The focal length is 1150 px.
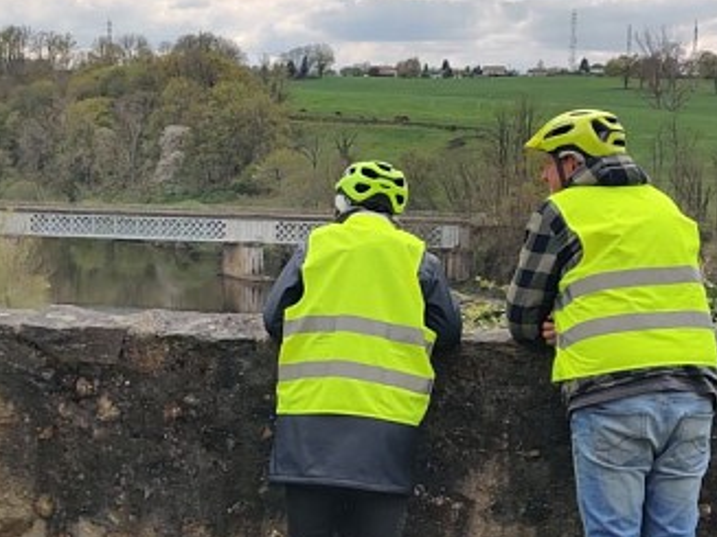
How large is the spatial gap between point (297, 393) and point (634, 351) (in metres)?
0.92

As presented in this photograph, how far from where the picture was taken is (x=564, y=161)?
3.41 metres

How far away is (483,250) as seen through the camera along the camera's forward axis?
4694 cm

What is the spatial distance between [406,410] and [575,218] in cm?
71

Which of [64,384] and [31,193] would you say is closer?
[64,384]

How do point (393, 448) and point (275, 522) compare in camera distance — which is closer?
point (393, 448)

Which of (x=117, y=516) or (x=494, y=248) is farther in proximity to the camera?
(x=494, y=248)

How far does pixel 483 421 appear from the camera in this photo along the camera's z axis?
3.76 m

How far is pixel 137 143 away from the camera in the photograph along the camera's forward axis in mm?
72787

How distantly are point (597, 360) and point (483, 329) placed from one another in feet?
3.06

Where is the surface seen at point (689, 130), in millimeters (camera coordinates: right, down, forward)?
(18771, -7875, 67085)

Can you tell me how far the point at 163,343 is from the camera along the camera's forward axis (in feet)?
12.3

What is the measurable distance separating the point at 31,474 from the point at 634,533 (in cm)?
193

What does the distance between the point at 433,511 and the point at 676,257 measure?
122 cm

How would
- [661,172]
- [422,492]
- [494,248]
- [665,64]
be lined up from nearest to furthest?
[422,492] < [494,248] < [661,172] < [665,64]

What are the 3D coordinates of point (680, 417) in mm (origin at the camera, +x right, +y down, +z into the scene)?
(851, 396, 3123)

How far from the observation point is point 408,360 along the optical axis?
3.27 metres

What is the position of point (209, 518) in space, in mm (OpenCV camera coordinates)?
(-501, 838, 3822)

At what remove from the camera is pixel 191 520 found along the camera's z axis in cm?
382

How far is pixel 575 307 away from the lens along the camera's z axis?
321 cm

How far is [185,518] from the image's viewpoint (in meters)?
3.82

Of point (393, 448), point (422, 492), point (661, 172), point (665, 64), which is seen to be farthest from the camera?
point (665, 64)

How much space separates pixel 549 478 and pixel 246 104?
7132 cm
